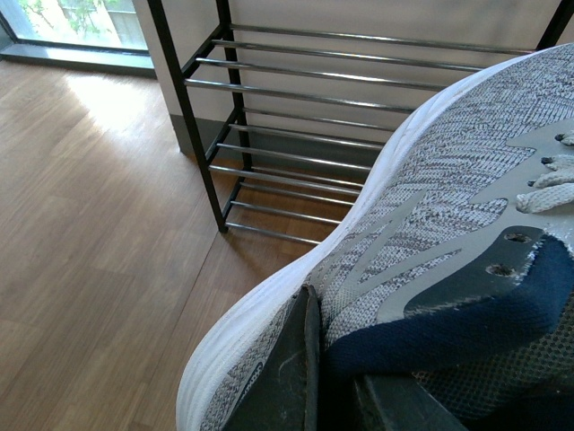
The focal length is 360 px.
As for the spot at pixel (126, 161) and the spot at pixel (440, 414), the farther away is the spot at pixel (126, 161).
The distance between the lens and the spot at pixel (97, 381) is 601 mm.
The spot at pixel (108, 86) sits 1247 mm from the camera.
Checking the spot at pixel (201, 244) against the spot at pixel (257, 352), the farther from the camera turns out to be the spot at pixel (201, 244).
The spot at pixel (97, 163) is at a depth of 976 mm.
The straight-line distance between the spot at pixel (440, 414) and the spot at pixel (108, 86) is 1445 mm.
The distance from the spot at pixel (97, 381) to the spot at pixel (97, 163) is 601 mm.
